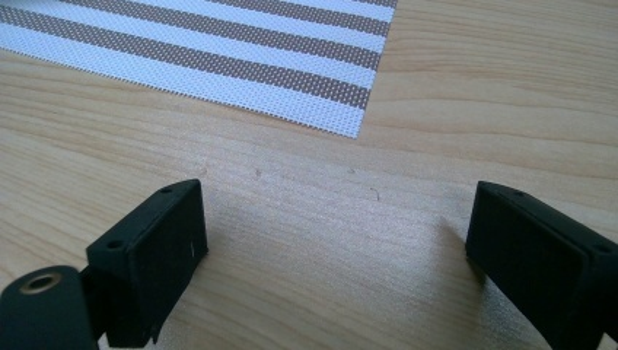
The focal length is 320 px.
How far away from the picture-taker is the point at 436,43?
0.480 ft

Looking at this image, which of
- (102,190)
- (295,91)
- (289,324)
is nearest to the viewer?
(289,324)

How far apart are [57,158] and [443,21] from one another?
0.583 ft

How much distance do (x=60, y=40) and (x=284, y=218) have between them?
0.139 meters

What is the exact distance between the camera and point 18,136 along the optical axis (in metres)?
0.122

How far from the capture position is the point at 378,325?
9.1cm

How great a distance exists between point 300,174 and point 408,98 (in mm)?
56

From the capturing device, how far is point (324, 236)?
104mm

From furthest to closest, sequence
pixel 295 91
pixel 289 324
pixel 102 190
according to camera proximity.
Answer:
pixel 295 91, pixel 102 190, pixel 289 324

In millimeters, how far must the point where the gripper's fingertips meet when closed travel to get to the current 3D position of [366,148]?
22

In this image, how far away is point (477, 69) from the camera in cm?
13.8

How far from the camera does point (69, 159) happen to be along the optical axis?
117 mm

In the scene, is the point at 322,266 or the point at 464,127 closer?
the point at 322,266

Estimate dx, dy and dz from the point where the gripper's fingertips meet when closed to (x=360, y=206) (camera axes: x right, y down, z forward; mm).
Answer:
(9, 4, -4)

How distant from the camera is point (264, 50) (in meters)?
0.143

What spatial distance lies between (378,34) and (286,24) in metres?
0.044

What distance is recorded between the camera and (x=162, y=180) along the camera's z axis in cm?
11.3

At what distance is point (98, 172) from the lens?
0.115m

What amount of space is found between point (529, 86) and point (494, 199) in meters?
0.086

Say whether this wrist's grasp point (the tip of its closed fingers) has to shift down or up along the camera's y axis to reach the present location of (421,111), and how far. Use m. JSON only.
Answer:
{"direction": "up", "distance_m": 0.032}

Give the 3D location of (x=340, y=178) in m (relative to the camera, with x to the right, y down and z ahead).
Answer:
(0.011, 0.001, 0.113)

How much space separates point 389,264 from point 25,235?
11.9 centimetres

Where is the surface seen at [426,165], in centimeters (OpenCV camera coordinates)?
(4.3, -0.3, 11.6)

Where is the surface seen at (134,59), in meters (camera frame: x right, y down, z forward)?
(-0.078, -0.052, 0.141)

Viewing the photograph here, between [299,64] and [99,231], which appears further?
[299,64]

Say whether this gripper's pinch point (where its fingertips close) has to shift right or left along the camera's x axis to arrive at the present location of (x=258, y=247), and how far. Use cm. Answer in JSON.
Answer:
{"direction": "left", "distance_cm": 2.5}

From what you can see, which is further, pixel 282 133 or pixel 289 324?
pixel 282 133
